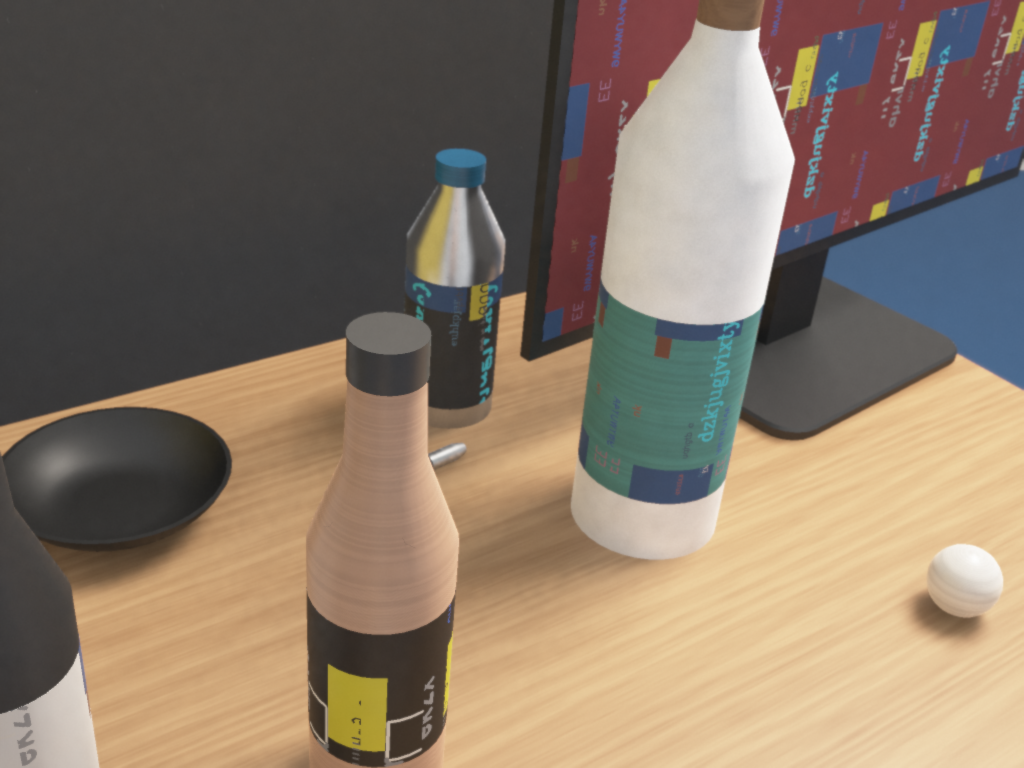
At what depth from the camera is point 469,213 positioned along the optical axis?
0.718m

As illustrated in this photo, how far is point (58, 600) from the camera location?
1.372 feet

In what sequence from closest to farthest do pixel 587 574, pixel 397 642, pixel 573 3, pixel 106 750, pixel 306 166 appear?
pixel 397 642, pixel 106 750, pixel 573 3, pixel 587 574, pixel 306 166

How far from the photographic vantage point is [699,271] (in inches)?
23.21

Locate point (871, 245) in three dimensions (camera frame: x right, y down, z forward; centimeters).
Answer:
(80.4, -31.0, 267.3)

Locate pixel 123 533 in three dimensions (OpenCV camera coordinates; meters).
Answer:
(-0.216, 0.083, 0.664)

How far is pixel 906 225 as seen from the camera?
2786 millimetres

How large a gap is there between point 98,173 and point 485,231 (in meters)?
0.323

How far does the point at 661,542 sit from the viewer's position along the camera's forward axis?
2.234 ft

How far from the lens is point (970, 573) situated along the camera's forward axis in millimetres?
643

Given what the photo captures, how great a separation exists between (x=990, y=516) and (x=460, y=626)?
1.151ft

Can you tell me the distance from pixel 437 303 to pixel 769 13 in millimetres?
260

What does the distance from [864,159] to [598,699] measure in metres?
0.453

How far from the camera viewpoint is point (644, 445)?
0.647 meters

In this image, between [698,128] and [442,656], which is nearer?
[442,656]

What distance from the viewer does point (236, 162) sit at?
92.6 cm

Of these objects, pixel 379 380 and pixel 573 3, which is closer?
pixel 379 380
